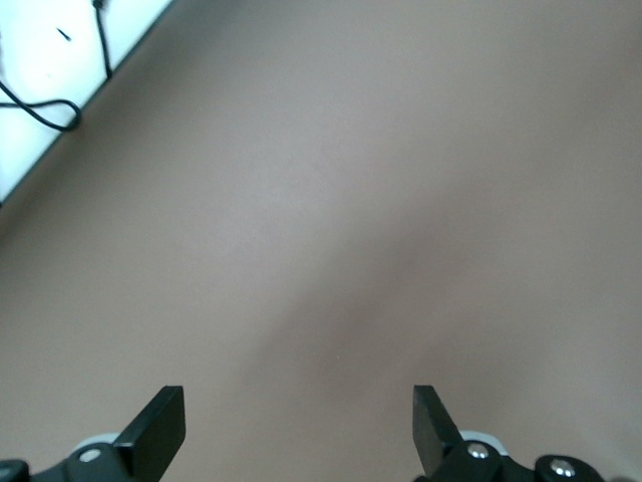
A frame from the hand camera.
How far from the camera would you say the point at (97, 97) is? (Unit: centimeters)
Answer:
48.1
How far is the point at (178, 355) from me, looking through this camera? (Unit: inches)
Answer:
20.1
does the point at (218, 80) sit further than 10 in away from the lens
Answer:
yep
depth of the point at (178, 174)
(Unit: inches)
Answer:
19.4
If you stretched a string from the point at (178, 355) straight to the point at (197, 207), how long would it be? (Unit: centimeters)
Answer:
19.7
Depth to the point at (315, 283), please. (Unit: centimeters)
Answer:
51.0
